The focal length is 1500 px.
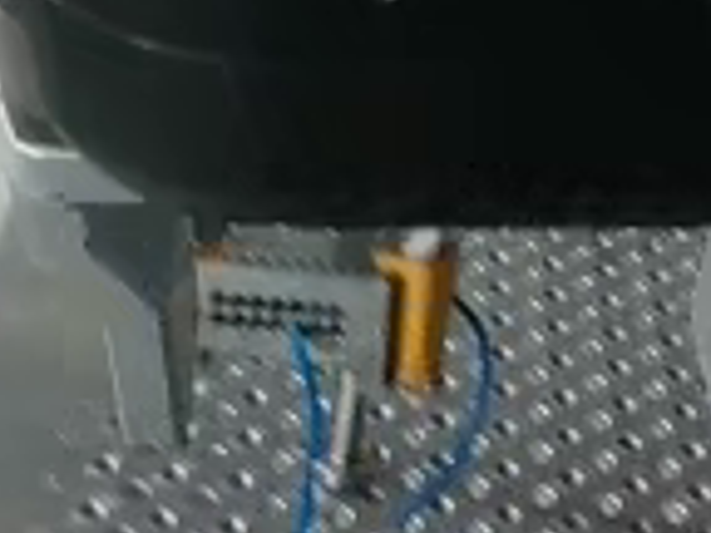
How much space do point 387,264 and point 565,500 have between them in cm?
18.3

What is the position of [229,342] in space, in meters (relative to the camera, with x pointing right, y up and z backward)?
(-0.025, -0.015, -0.298)

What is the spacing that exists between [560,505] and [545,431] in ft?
0.111

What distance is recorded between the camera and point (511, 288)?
1.786 ft

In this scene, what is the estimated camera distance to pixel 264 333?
0.297m

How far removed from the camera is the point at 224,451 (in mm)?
455

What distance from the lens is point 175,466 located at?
0.444m

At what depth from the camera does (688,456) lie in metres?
0.482

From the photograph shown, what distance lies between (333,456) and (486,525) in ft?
0.163

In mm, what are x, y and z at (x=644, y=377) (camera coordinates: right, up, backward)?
(98, -38, -510)

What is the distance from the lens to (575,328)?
52.9cm

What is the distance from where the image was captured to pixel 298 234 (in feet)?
0.977

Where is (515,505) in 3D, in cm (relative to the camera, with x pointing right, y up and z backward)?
(4.8, -7.2, -44.8)

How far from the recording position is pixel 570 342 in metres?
0.521

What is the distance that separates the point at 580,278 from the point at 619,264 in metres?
0.021

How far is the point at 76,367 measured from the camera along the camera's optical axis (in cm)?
47.7

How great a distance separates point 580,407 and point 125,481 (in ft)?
0.500
